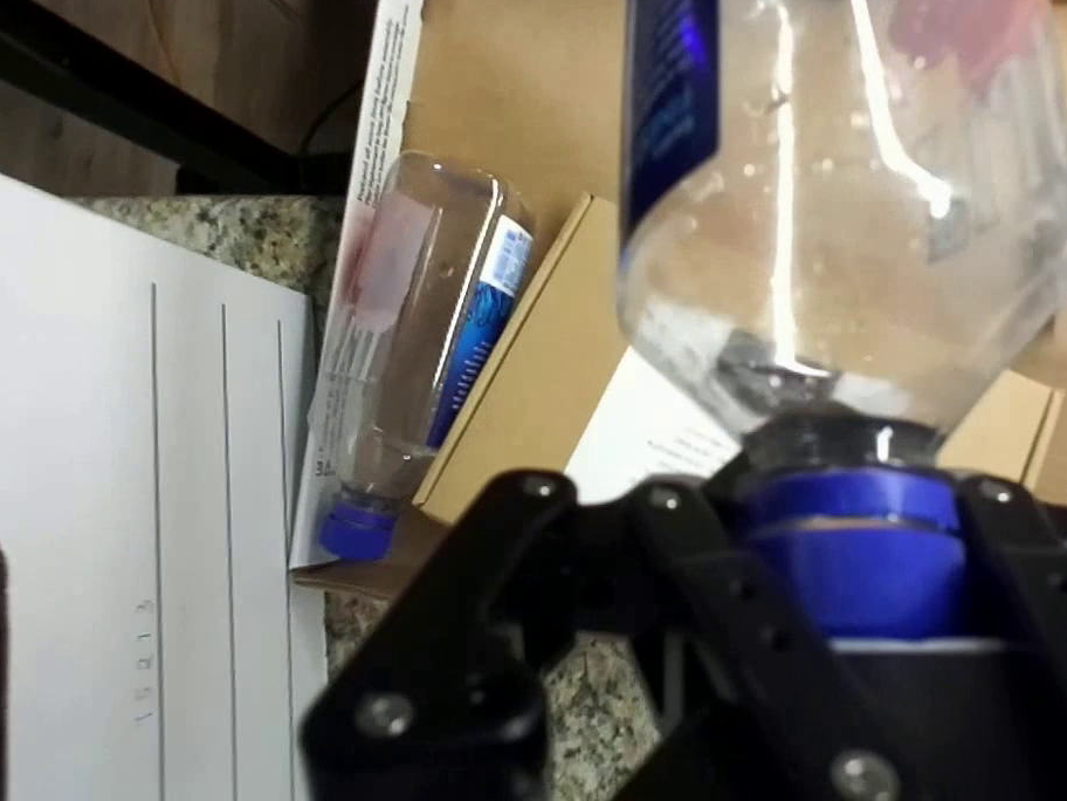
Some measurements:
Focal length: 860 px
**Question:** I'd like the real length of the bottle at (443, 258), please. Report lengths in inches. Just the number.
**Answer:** 7.1

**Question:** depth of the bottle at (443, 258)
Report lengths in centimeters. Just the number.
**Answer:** 37.2

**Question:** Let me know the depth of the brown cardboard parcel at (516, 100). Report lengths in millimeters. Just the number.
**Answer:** 432

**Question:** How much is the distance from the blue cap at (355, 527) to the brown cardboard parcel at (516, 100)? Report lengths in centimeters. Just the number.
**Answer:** 22.2

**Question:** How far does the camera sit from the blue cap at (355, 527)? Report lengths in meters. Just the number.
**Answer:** 0.378

